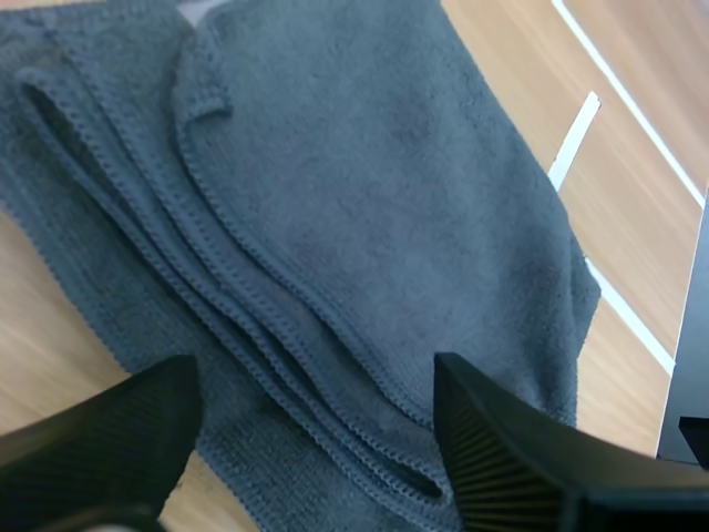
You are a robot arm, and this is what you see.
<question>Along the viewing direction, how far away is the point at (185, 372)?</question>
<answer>111 mm</answer>
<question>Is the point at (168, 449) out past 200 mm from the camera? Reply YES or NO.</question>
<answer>NO</answer>
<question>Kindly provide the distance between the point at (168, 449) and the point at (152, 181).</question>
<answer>68 mm</answer>
